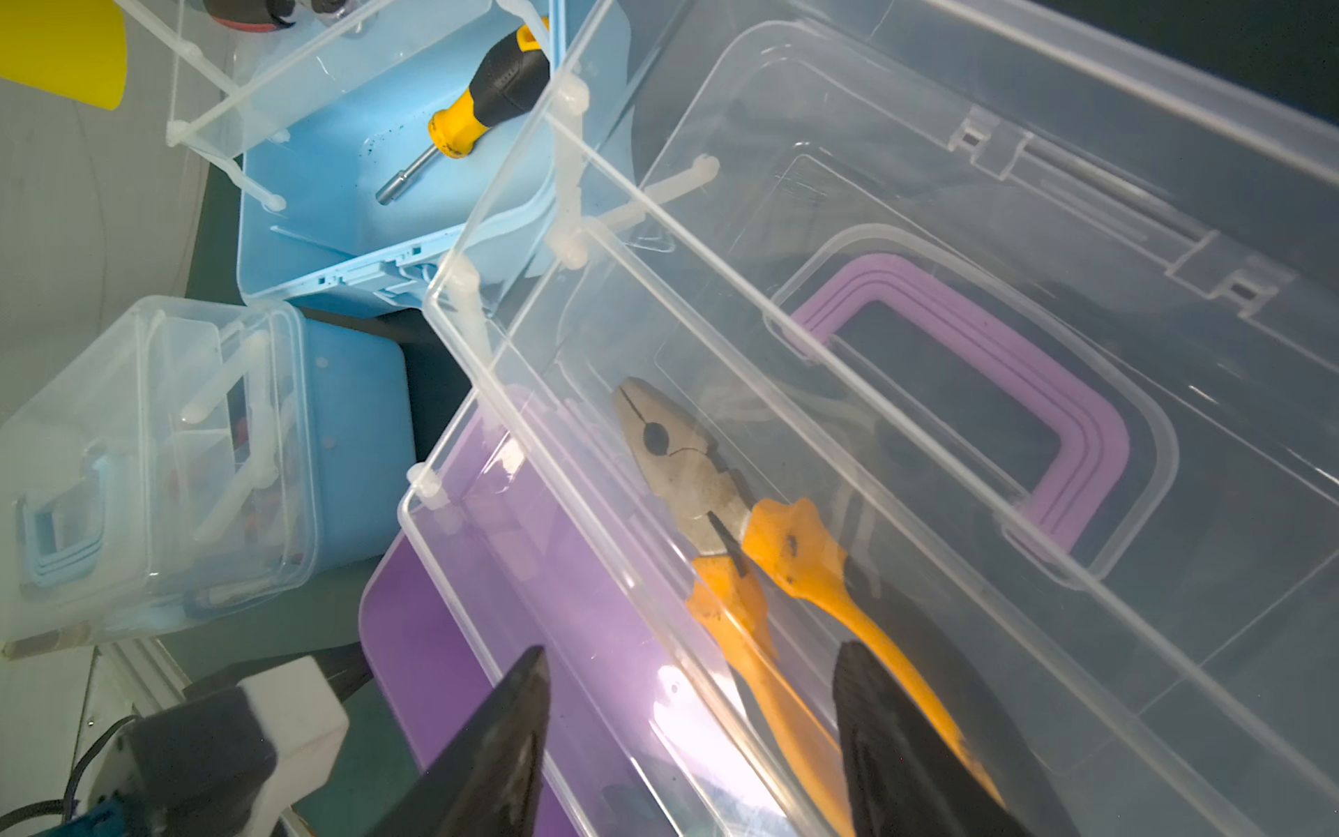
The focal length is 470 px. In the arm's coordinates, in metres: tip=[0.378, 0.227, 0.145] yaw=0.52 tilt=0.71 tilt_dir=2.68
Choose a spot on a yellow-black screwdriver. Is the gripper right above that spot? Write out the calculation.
Yellow-black screwdriver: pixel (493, 94)
Going straight down, the gripper lands at: (801, 563)
Gap right in the image ≈ -0.172 m
Gap up in the image ≈ 0.249 m
Image right, in the arm's axes = (cos(yaw), sin(yaw)) = (cos(0.52), sin(0.52)) = (0.868, 0.497)
Image up, in the arm's axes = (-sin(yaw), cos(yaw)) = (-0.497, 0.868)
Move = gap right × image right + gap up × image up = -0.172 × (0.868, 0.497) + 0.249 × (-0.497, 0.868) = (-0.273, 0.131) m
Target = tip + move = (0.378, 0.227) + (-0.273, 0.131) = (0.105, 0.358) m
Distance to move = √((-0.273)² + 0.131²) = 0.303 m
Lined up (within 0.02 m)? 0.303 ≥ 0.02, so no
